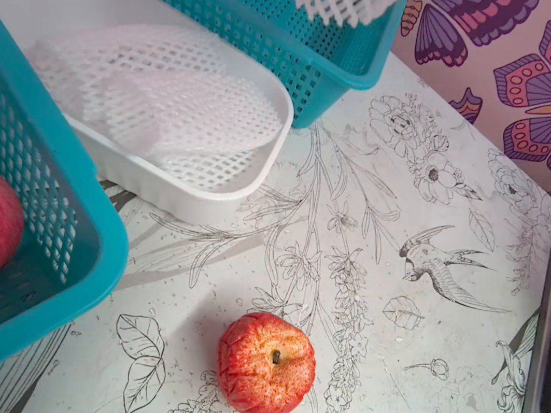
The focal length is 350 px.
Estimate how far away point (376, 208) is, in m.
0.41
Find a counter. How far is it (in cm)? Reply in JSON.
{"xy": [471, 268], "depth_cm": 42.2}
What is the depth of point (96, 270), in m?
0.17
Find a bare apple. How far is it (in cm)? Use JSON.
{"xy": [266, 365], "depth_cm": 22.3}
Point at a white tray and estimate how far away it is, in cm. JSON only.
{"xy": [186, 192], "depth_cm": 25.3}
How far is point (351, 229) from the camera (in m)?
0.38
